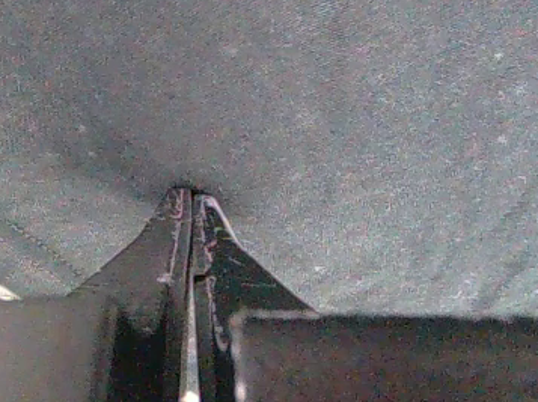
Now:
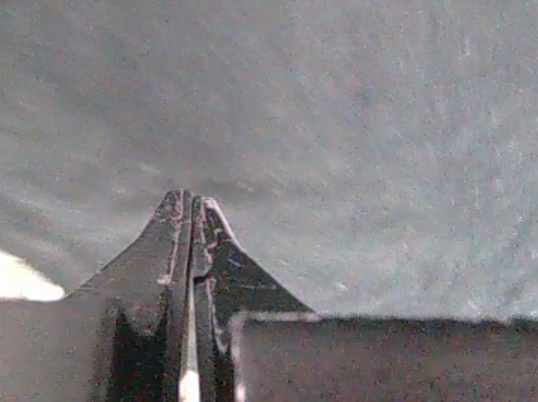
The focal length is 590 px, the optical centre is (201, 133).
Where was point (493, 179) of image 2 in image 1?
[494, 136]
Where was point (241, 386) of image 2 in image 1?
on the gripper
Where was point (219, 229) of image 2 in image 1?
on the gripper
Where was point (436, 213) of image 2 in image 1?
[427, 178]
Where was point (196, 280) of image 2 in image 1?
on the gripper
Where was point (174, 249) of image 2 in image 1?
on the gripper
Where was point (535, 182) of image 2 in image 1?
out of view
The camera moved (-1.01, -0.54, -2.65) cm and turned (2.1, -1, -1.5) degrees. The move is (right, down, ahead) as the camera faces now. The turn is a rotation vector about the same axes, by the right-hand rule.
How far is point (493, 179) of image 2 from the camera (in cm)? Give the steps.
Match in image 1: (494, 136)
Lens distortion: small
With the camera's turn undone = (494, 136) rotated by (-2.1, 1, 1.5) degrees = (507, 166)
Disparity in x = 507 − 493 = 14 px
Pixels from centre = 507 − 201 = 306 px
Depth = (focal length × move right − pixels from centre × move ahead) ÷ disparity = (590 × (-1.01) − 306 × (-2.65)) ÷ 14 = (-595.9 − (-810.9)) ÷ 14 = 215 ÷ 14 = 15.4 cm
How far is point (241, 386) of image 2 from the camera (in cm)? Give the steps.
Match in image 1: it moves with the camera, so can't triangulate
Depth ≈ 3.3 cm
